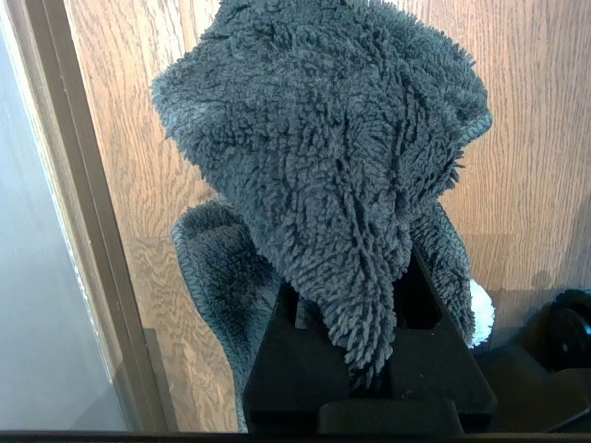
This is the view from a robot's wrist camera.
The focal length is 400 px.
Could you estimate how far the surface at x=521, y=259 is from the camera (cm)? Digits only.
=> 51.3
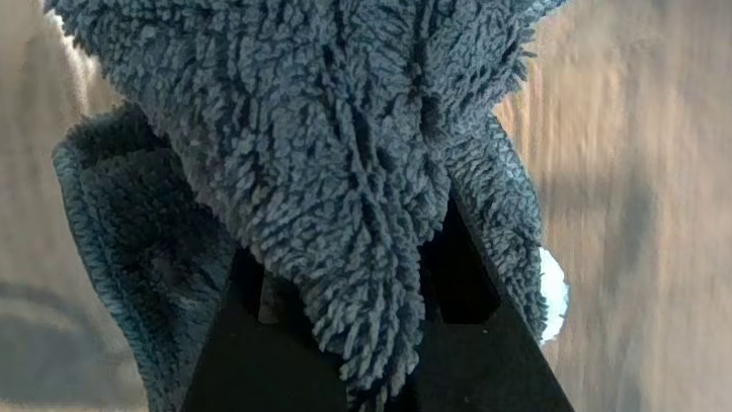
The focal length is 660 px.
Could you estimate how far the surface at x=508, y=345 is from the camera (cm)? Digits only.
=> 8.4
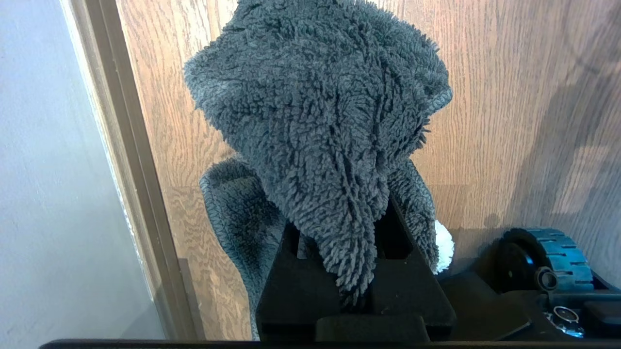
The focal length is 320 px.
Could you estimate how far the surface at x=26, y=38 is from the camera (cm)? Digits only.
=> 30.6
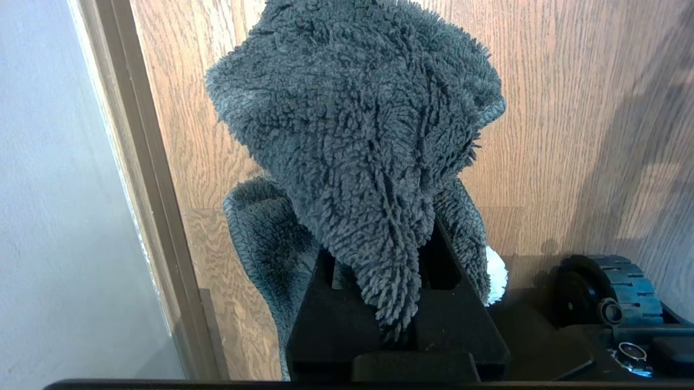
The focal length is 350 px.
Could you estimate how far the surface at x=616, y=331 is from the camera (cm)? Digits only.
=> 36.6
